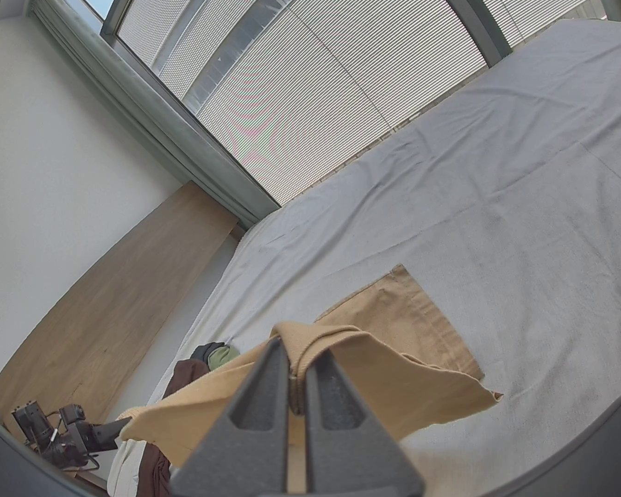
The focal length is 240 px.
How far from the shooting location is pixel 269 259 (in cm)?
89.1

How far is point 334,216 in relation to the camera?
2.534 ft

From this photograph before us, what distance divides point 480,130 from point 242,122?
1.096 metres

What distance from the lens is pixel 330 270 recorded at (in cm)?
58.0

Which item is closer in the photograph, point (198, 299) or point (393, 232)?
point (393, 232)

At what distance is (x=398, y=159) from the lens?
72.2cm

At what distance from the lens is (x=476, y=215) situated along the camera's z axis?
1.207 feet

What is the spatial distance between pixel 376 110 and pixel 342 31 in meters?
0.392

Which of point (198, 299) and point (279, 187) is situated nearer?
point (198, 299)

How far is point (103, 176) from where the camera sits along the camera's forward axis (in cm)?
94.9

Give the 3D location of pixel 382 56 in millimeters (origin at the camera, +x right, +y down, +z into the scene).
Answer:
(331, -815, 818)

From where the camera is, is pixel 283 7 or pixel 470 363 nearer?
pixel 470 363

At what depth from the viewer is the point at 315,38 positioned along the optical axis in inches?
32.00

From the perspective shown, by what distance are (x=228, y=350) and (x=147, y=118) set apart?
127.1cm

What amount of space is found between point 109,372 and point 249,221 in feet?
3.511

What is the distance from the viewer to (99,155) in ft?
3.111

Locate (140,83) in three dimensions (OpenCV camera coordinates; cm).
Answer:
(-91.6, -85.6, 91.0)

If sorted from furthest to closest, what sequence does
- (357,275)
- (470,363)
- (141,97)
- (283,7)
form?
(141,97) → (283,7) → (357,275) → (470,363)

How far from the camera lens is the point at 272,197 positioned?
1.402m

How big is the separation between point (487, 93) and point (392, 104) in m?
0.471

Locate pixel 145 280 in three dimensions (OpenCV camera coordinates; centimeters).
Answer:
(-71.4, 16.2, 91.6)

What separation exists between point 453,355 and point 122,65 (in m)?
1.727

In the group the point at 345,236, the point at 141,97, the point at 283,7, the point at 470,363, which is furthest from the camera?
the point at 141,97
